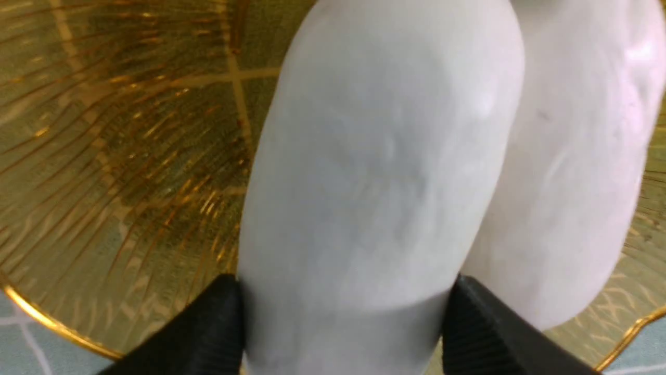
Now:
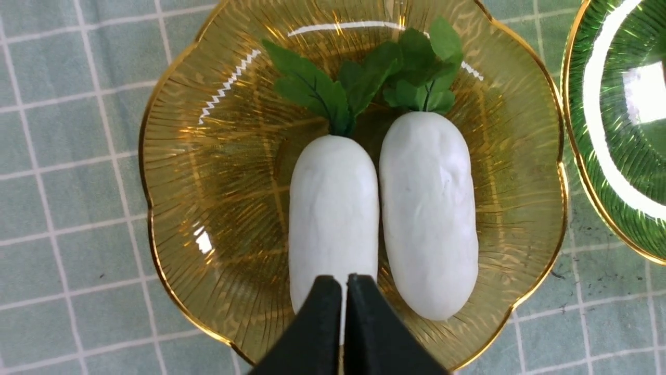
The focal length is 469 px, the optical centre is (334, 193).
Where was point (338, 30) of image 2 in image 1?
out of view
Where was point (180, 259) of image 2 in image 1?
[31, 215]
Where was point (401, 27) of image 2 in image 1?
out of view
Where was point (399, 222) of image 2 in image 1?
[496, 181]
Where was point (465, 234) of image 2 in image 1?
[624, 214]
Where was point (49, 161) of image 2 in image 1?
out of view
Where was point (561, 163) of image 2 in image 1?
out of view
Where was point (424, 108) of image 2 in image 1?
out of view
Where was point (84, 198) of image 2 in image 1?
out of view
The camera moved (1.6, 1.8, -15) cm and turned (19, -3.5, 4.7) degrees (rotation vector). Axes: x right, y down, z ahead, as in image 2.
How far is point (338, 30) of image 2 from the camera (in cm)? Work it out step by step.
Same point in image 1: out of view, so can't triangulate
Depth by eye ≈ 27.8 cm
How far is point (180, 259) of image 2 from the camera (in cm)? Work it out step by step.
Same point in image 1: (31, 215)
Lens distortion: small
Corrected for the turn = (31, 215) rotated by (-19, 3.5, -4.7) degrees = (57, 401)
Parallax in y = 401 − 259 = 142 px
Pixels from centre = 401 − 193 = 208 px
Depth = (focal length × move down − pixels from centre × move ahead) ÷ parallax = (469 × 1.8 − 208 × (-15)) ÷ 142 = (844.2 − (-3120)) ÷ 142 = 3964.2 ÷ 142 = 27.9 cm
